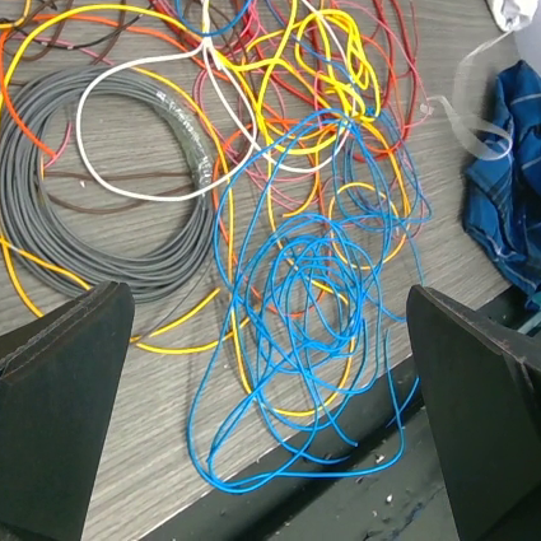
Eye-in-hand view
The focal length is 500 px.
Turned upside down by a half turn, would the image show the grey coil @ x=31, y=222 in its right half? Yes
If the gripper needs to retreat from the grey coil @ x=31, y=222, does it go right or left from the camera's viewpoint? Right
